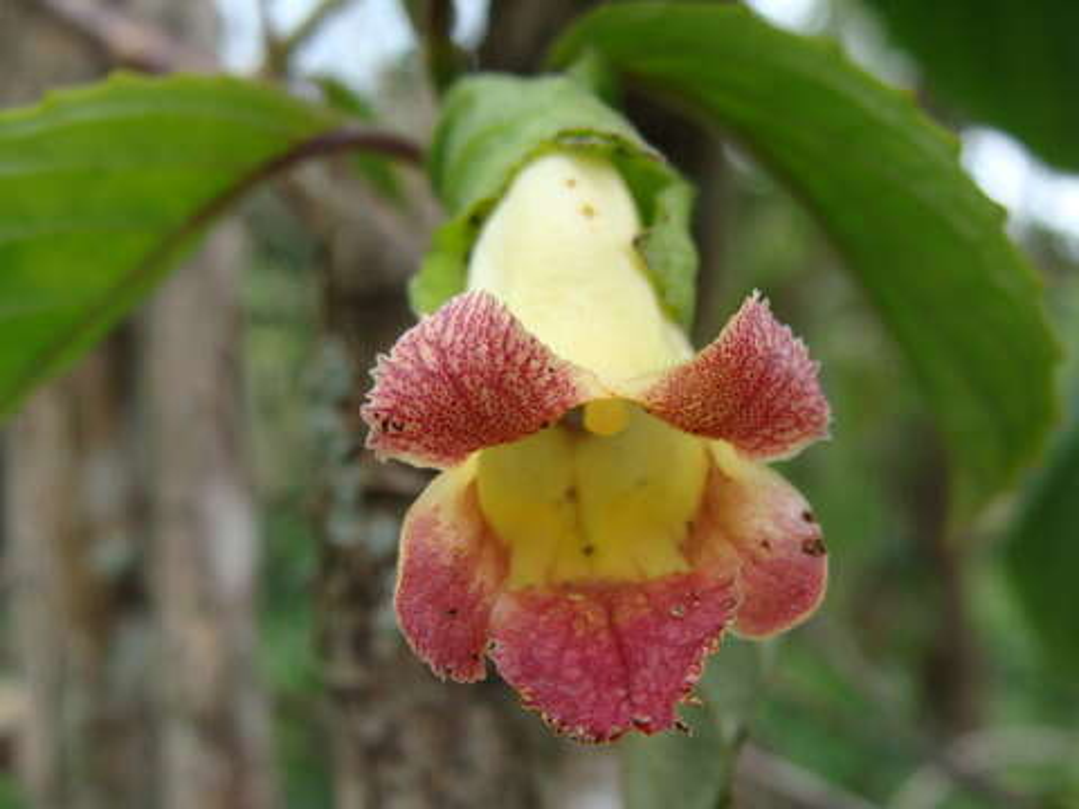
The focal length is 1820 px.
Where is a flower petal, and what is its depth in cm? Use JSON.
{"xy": [610, 650], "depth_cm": 11.8}
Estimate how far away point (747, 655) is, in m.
0.14
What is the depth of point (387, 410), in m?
0.11
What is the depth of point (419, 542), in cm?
12.0
